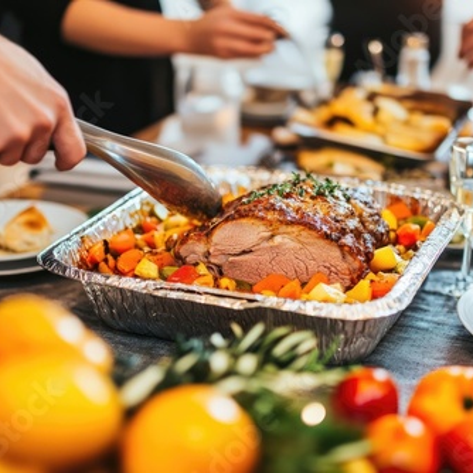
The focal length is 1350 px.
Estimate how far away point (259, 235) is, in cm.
140.4
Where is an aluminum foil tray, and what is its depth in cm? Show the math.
Position in the image: (248, 309)
Edge pixels: (47, 269), (426, 275)
Span in the image = sqrt((426 - 47)**2 + (275 - 269)**2) = 379 px
Physical span ~ 37.1 cm
Depth = focal length * physical span / span in the image = 1350 * 37.1 / 379 = 132.2 cm
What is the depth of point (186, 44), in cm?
217.2
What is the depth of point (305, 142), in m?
2.056
